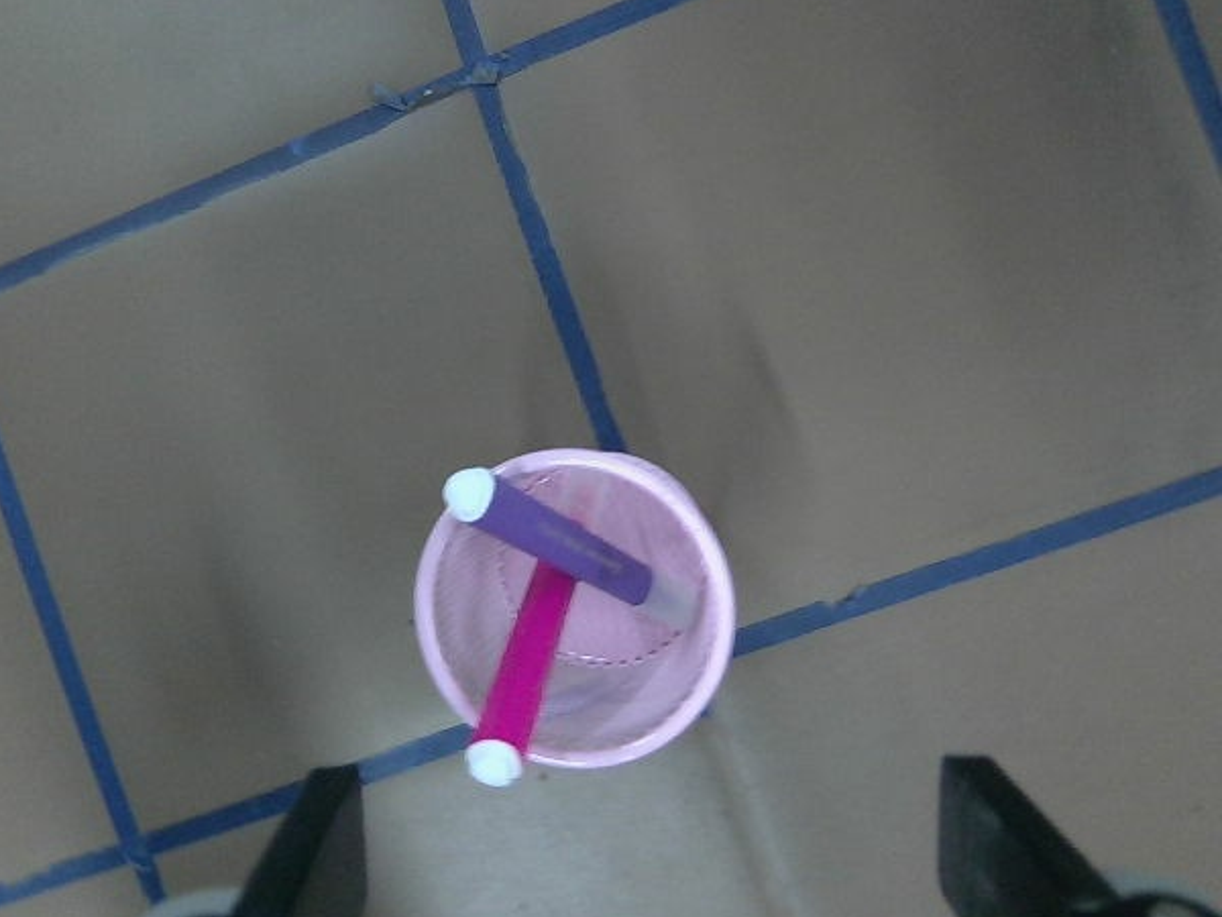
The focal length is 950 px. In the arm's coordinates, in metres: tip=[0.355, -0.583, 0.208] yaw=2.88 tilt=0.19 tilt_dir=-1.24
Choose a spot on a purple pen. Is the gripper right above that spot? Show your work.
Purple pen: at (481, 500)
Spot straight below the gripper: (666, 629)
Gap right in the picture: about -0.044 m
Gap up in the picture: about 0.048 m
Picture right, in the arm's axes = (cos(yaw), sin(yaw)) = (cos(2.88), sin(2.88)) = (-0.966, 0.259)
Picture up, in the arm's axes = (-sin(yaw), cos(yaw)) = (-0.259, -0.966)
Move = gap right * picture right + gap up * picture up = -0.044 * (-0.966, 0.259) + 0.048 * (-0.259, -0.966) = (0.030, -0.058) m
Goal = tip + move = (0.355, -0.583) + (0.030, -0.058) = (0.385, -0.641) m
Length of the move = sqrt(0.030^2 + (-0.058)^2) = 0.065 m
Lined up (within 0.02 m)? 0.065 >= 0.02, so no
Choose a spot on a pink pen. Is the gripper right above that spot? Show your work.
Pink pen: at (510, 716)
Spot straight below the gripper: (666, 629)
Gap right in the picture: about -0.040 m
Gap up in the picture: about -0.010 m
Picture right, in the arm's axes = (cos(yaw), sin(yaw)) = (cos(2.88), sin(2.88)) = (-0.966, 0.259)
Picture up, in the arm's axes = (-sin(yaw), cos(yaw)) = (-0.259, -0.966)
Move = gap right * picture right + gap up * picture up = -0.040 * (-0.966, 0.259) + (-0.010) * (-0.259, -0.966) = (0.041, -0.001) m
Goal = tip + move = (0.355, -0.583) + (0.041, -0.001) = (0.396, -0.584) m
Length of the move = sqrt(0.041^2 + (-0.001)^2) = 0.041 m
Lined up (within 0.02 m)? 0.041 >= 0.02, so no
